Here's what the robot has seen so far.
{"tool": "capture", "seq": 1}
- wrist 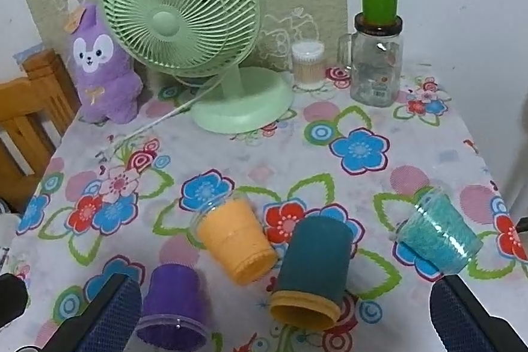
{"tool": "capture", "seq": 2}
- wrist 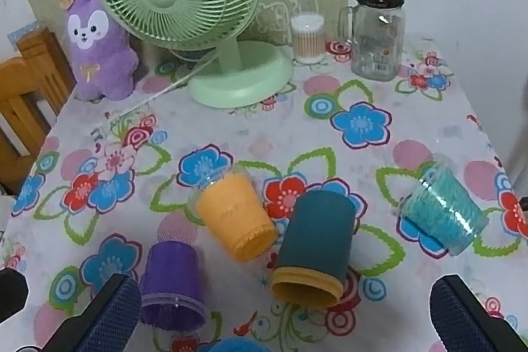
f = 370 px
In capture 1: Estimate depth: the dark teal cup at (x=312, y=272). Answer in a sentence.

The range from the camera to the dark teal cup at (x=312, y=272) is 33.6 cm.

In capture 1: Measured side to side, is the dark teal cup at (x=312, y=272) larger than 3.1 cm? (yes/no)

yes

